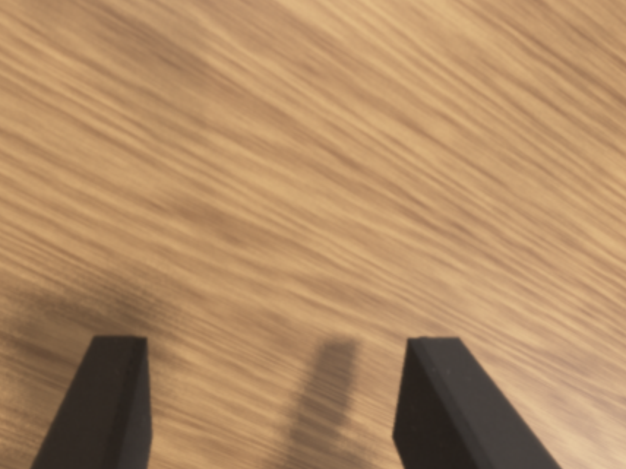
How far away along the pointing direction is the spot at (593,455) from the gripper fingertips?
Roughly 4.0 centimeters ahead of the tips.

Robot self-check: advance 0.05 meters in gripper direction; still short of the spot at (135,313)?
no

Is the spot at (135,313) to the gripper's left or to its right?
Should be left.

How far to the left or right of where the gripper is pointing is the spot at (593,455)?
Maybe 10.0 centimeters to the right.

